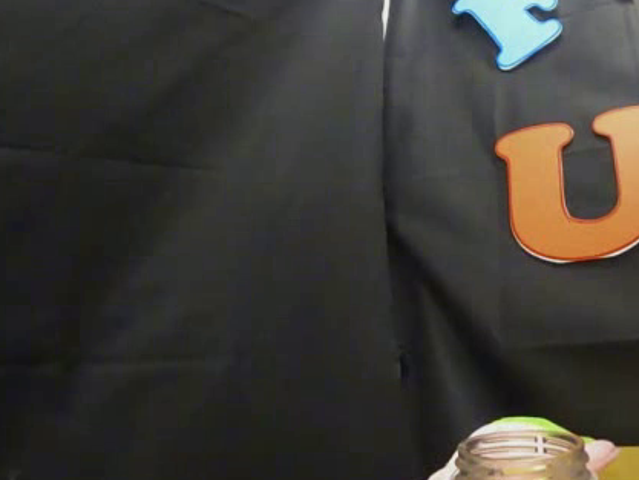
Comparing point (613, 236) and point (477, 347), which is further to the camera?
point (477, 347)

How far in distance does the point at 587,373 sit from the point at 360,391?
0.404 metres

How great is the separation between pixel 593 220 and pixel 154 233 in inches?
28.25

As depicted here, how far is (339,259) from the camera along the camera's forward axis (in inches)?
35.25

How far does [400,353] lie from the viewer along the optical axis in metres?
0.910

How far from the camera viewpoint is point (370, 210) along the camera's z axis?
0.939 m

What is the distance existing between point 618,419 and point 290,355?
0.550 meters

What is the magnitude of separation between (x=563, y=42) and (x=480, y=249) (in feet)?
1.608

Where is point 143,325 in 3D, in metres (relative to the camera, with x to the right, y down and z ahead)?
(-0.304, 0.144, 0.770)

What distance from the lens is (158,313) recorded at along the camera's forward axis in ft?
2.562

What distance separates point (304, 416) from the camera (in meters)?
0.809

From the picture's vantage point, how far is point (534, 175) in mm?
769

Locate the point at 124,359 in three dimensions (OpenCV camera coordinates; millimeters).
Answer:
(-339, 200, 749)

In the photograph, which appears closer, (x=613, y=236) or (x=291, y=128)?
(x=613, y=236)

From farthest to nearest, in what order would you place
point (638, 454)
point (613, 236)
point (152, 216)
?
point (152, 216), point (613, 236), point (638, 454)

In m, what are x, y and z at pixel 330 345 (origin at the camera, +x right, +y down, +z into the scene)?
(0.012, 0.207, 0.854)

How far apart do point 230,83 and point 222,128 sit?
10.0cm

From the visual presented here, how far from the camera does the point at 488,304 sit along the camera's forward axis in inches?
31.24

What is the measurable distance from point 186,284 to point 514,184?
1.935 ft

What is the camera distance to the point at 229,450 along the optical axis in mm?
762

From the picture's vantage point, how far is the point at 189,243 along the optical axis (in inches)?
32.16

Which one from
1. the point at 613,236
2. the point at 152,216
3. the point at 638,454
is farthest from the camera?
the point at 152,216

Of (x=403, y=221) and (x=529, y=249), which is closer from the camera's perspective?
(x=529, y=249)
